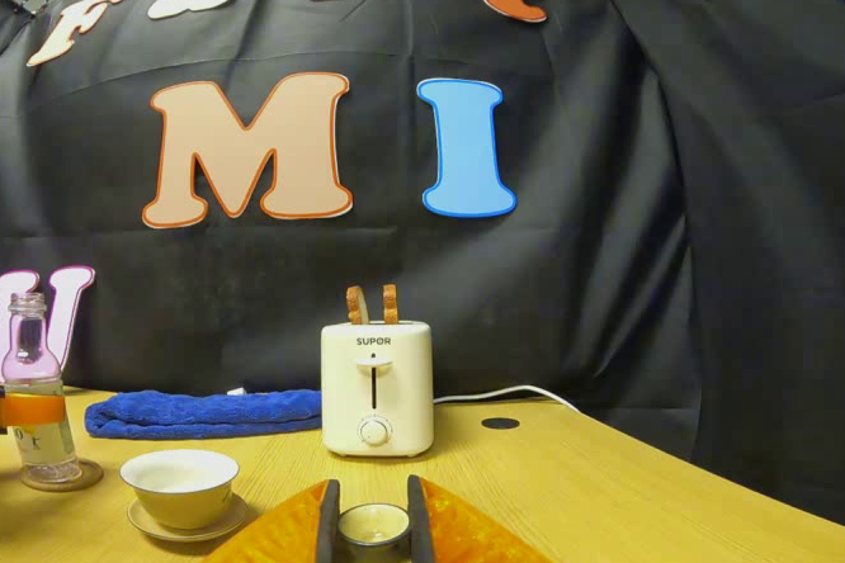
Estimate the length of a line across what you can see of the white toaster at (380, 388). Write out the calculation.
Real size: about 12.7 cm
Opposite edges: (321, 388), (432, 388)
Apparent size = 432 - 321 = 111 px
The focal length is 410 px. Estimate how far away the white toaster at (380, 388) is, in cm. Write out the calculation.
Depth = focal length * real size / apparent size = 410 * 12.7 / 111 = 46.9 cm
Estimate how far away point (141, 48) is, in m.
0.654
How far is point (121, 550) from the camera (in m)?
0.199
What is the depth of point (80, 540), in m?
0.194
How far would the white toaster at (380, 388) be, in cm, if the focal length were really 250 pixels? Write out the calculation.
Depth = focal length * real size / apparent size = 250 * 12.7 / 111 = 28.6 cm
